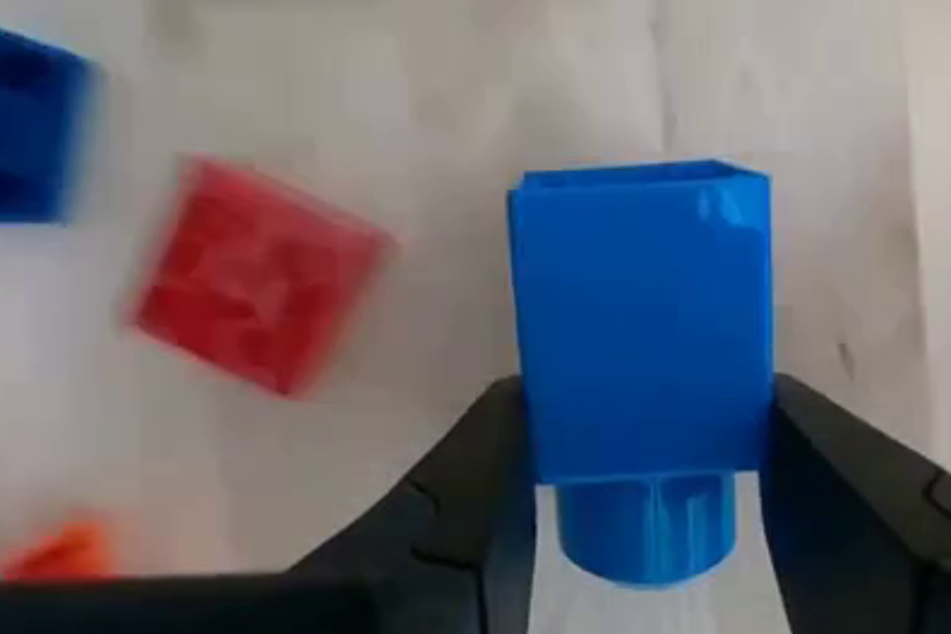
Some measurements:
[INFO] the red block seen at [270, 260] grip opening: 3.1 centimetres
